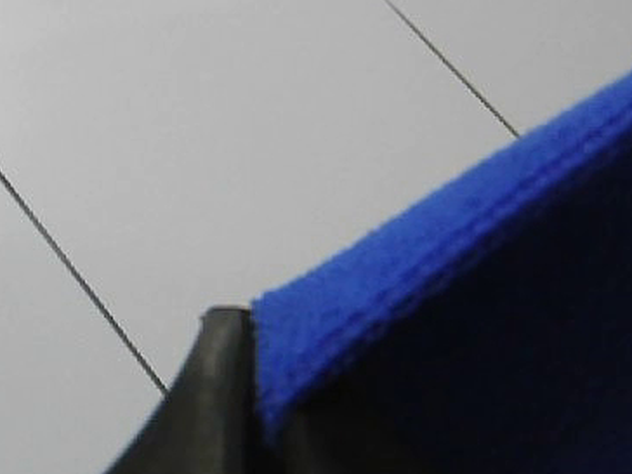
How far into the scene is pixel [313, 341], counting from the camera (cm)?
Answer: About 10.2 centimetres.
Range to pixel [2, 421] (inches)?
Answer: About 29.3 inches.
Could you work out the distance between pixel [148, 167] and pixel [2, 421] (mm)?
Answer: About 252 millimetres.
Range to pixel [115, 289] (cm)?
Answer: About 76.8 centimetres.
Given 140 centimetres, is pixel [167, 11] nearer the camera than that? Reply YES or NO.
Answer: YES.
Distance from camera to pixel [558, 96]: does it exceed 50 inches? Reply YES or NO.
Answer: NO.
